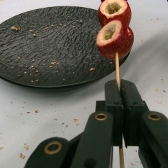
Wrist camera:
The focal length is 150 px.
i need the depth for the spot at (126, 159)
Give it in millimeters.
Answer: Depth: 135 millimeters.
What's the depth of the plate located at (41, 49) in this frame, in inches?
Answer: About 9.2 inches from the camera.
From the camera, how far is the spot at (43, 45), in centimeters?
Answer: It's roughly 24.1 centimeters from the lens.
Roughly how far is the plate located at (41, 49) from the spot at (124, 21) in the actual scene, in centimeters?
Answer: Roughly 14.5 centimeters.
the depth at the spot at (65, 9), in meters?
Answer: I'd estimate 0.300 meters.
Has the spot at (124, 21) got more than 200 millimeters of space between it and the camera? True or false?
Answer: False
